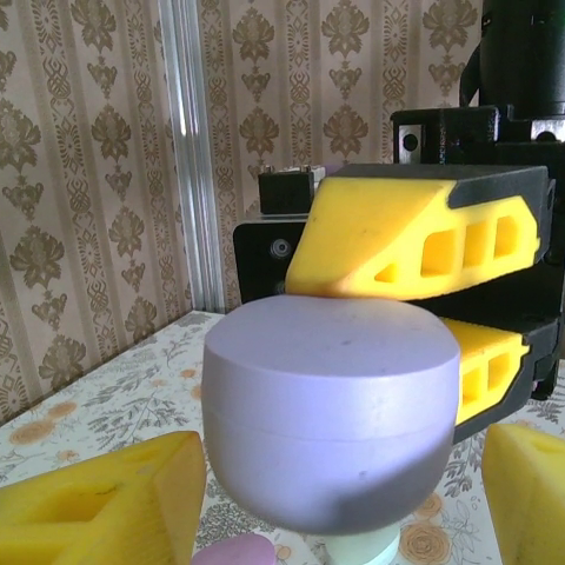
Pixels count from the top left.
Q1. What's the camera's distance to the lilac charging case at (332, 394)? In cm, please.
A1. 6.0 centimeters

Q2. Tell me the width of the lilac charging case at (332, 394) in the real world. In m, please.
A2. 0.039 meters

